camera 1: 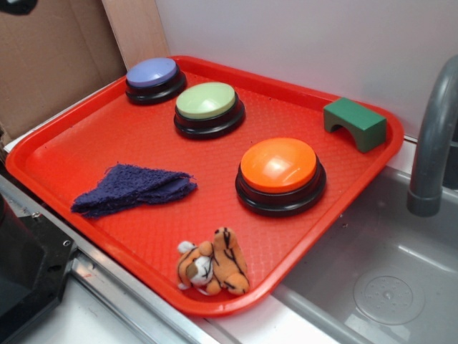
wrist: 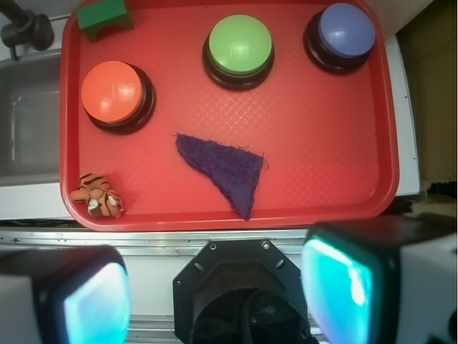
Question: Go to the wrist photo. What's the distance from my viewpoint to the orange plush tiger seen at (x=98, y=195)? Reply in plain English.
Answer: The range from the camera to the orange plush tiger seen at (x=98, y=195) is 26.6 cm.

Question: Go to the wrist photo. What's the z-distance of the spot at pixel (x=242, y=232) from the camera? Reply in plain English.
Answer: From where the picture was taken, the spot at pixel (x=242, y=232) is about 28.9 cm away.

